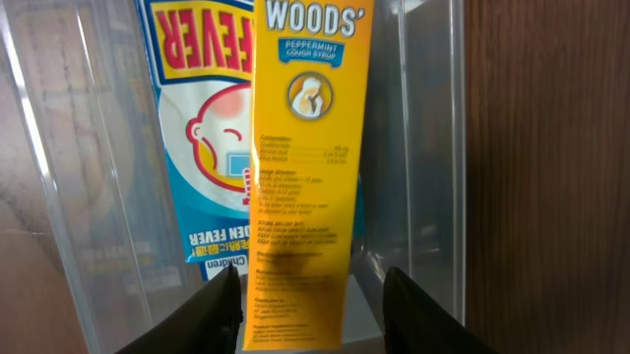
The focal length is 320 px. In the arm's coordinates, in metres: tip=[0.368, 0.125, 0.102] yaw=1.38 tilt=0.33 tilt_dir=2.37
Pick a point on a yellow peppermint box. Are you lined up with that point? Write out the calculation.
Yellow peppermint box: at (313, 33)
Spot straight below the gripper: (301, 263)
Error right in the picture ~ 0.003 m
Error up in the picture ~ 0.078 m
Picture right, in the arm's axes = (cos(yaw), sin(yaw)) = (cos(1.38), sin(1.38)) = (0.190, 0.982)
Picture up, in the arm's axes = (-sin(yaw), cos(yaw)) = (-0.982, 0.190)
Move = error right * picture right + error up * picture up = 0.003 * (0.190, 0.982) + 0.078 * (-0.982, 0.190) = (-0.076, 0.018) m
Target = tip + move = (0.368, 0.125) + (-0.076, 0.018) = (0.292, 0.143) m
Distance to move = sqrt((-0.076)**2 + 0.018**2) = 0.078 m
Lined up (within 0.02 m)? 0.078 >= 0.02, so no
